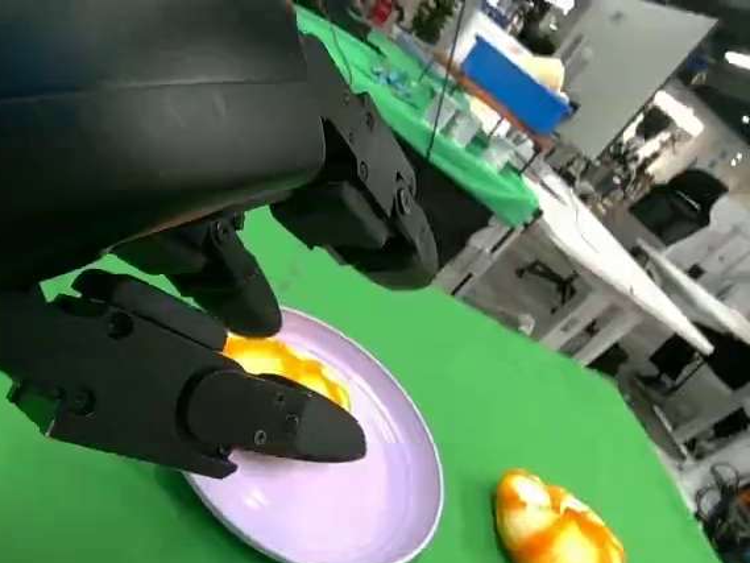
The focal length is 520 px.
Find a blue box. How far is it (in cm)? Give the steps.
Location: (513, 85)
Edge pixels: (467, 54), (559, 123)
Span in pixels = √((559 - 467)² + (123 - 54)²) = 115 px
Physical span ≈ 23.4 cm
Distance = focal length · physical span / span in pixels = 520 · 23.4 / 115 = 105.8 cm
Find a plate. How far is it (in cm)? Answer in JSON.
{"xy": [367, 522], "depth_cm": 31.1}
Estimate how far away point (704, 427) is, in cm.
249.2
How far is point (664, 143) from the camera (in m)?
4.84
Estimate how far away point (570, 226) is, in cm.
129.0
